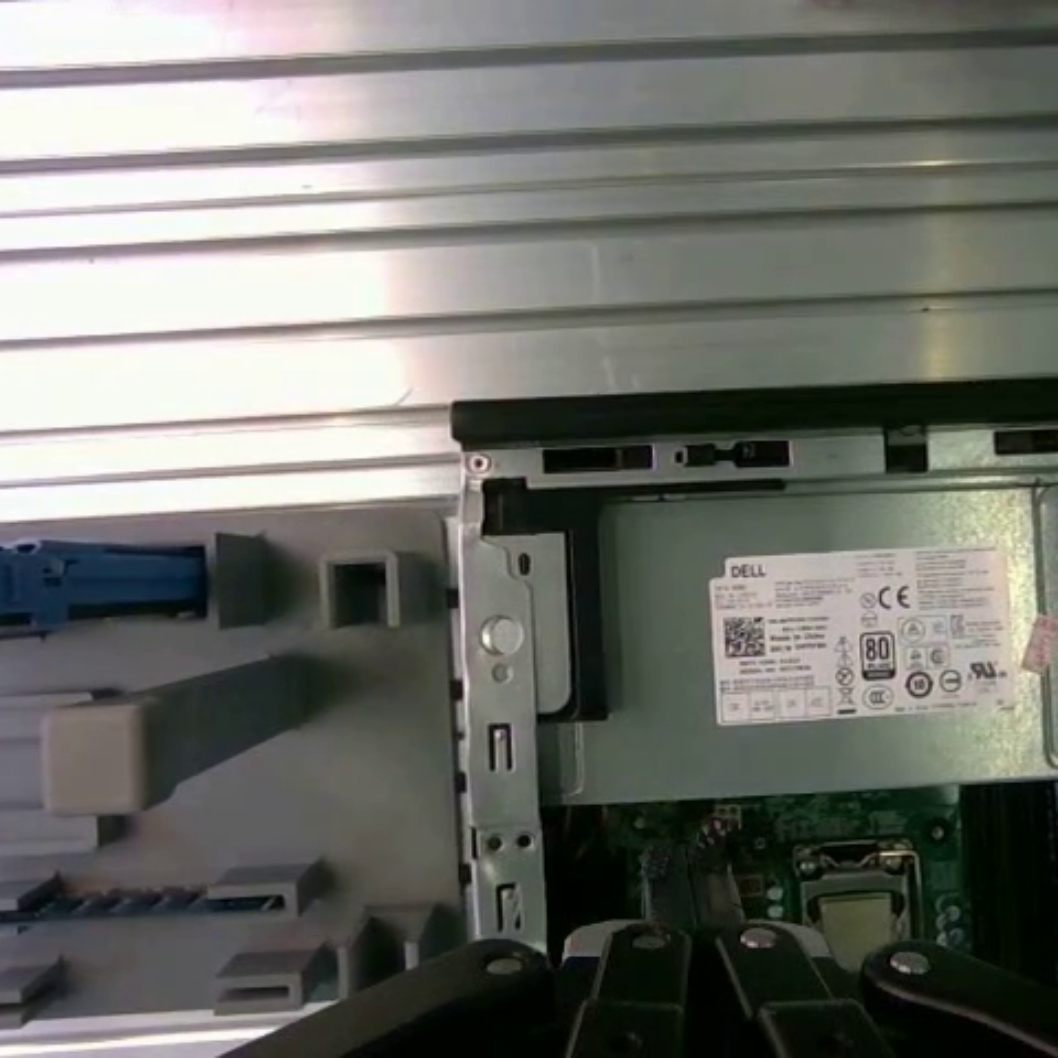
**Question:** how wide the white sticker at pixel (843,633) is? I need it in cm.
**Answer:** approx. 4.2 cm

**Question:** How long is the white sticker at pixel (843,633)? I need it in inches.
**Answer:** approx. 3.0 in

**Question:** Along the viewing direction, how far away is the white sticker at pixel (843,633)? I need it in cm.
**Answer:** approx. 22.2 cm

